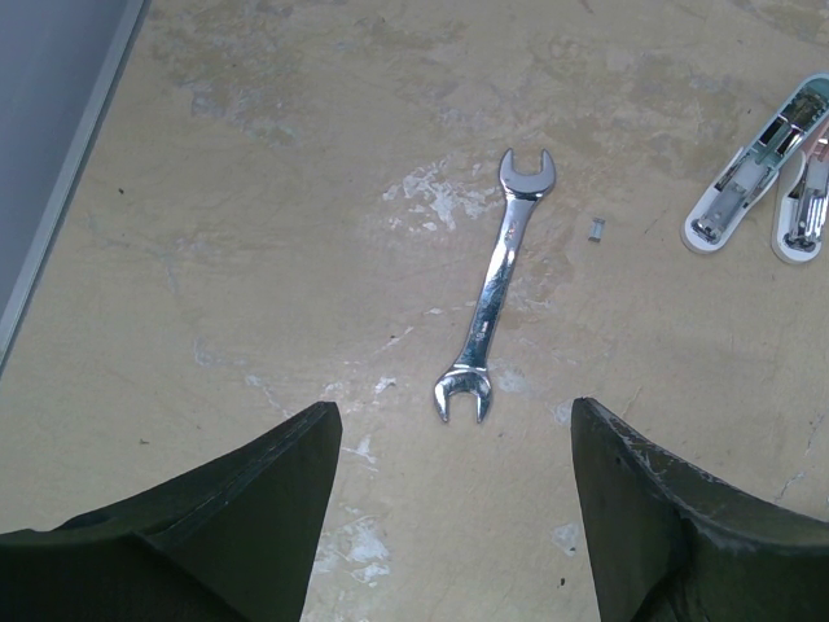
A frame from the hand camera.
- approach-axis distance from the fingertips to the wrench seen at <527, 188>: 20.7 centimeters.
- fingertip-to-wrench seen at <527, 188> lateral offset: 3.4 centimeters right.
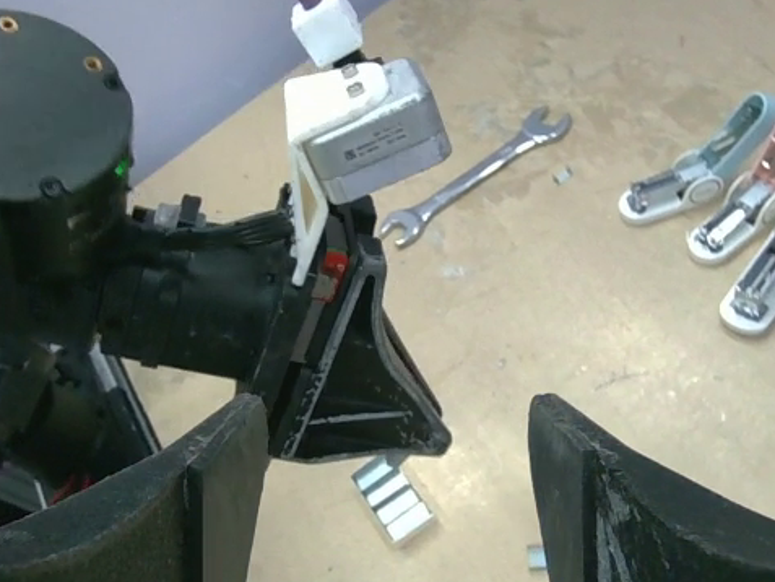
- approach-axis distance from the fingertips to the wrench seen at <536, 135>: 38.2 centimeters.
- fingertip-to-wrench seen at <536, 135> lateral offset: 10.5 centimeters right.
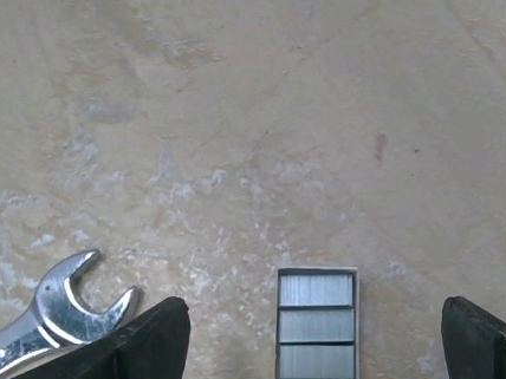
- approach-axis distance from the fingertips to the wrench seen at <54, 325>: 1.4 centimeters.
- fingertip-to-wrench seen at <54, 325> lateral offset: 9.5 centimeters left.
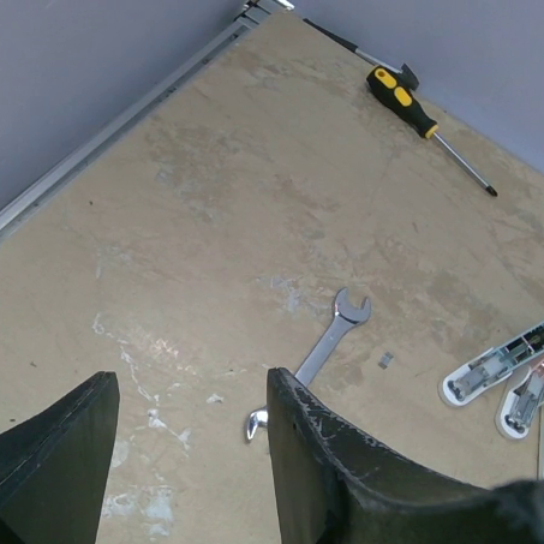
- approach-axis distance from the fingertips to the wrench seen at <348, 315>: 21.2 centimeters.
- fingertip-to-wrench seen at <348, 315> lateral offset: 12.1 centimeters right.
